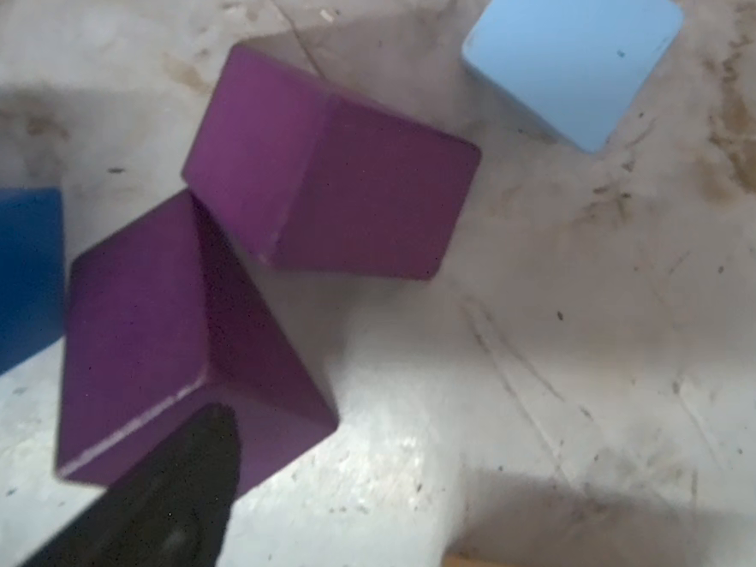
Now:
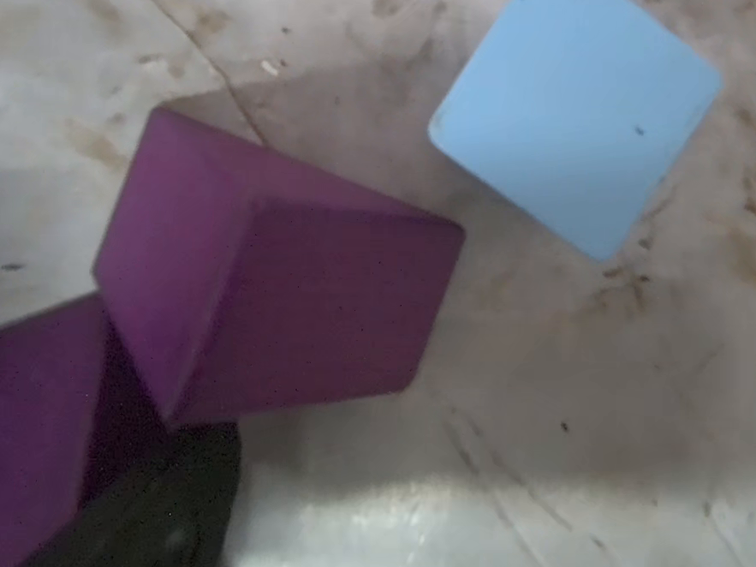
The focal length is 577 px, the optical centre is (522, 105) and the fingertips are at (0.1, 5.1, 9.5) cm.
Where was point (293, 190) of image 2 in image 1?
[354, 98]
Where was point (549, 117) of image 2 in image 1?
[551, 42]
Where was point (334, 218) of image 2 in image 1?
[386, 122]
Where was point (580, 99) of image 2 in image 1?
[575, 29]
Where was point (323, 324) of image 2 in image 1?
[373, 208]
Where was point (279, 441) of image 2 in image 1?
[328, 322]
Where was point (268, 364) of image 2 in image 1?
[331, 235]
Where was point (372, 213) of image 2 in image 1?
[411, 124]
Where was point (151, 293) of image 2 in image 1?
[241, 176]
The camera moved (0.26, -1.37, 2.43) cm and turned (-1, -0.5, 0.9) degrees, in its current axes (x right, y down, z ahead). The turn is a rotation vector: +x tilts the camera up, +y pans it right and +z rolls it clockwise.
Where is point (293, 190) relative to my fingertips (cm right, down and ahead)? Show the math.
Same point in image 1: (354, 98)
Lens distortion: small
Corrected for the turn = (354, 98) rotated by (1, 0.5, -0.9) degrees = (359, 91)
Parallax in y = 91 − 190 = -99 px
Pixels from centre = 91 − 105 = -14 px
Depth = (focal length × move down − pixels from centre × move ahead) / parallax = (577 × (-1.37) − (-14) × 2.43) / (-99) = (-790.49 − (-34.02)) / (-99) = -756.47 / (-99) = 7.6 cm
Right of the camera = (x − centre x) × depth / focal length = (293 − 522) × 7.6 / 577 = -3.0 cm
Down from the camera = (y − centre y) × depth / focal length = (190 − 105) × 7.6 / 577 = 1.1 cm
Offset = (right, down, depth) − fingertips = (-3.0, 1.1, 7.6) − (0.1, 5.1, 9.5) = (-3.1, -4.0, -1.9) cm
Between the fingers? no
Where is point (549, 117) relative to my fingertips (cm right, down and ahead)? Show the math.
Same point in image 1: (551, 42)
Lens distortion: small
Corrected for the turn = (551, 42) rotated by (1, 0.5, -0.9) degrees = (555, 31)
Parallax in y = 31 − 117 = -86 px
Pixels from centre = 31 − 105 = -74 px
Depth = (focal length × move down − pixels from centre × move ahead) / parallax = (577 × (-1.37) − (-74) × 2.43) / (-86) = (-790.49 − (-179.82)) / (-86) = -610.67 / (-86) = 7.1 cm
Right of the camera = (x − centre x) × depth / focal length = (549 − 522) × 7.1 / 577 = 0.3 cm
Down from the camera = (y − centre y) × depth / focal length = (117 − 105) × 7.1 / 577 = 0.1 cm
Offset = (right, down, depth) − fingertips = (0.3, 0.1, 7.1) − (0.1, 5.1, 9.5) = (0.2, -5.0, -2.4) cm
Between the fingers? no
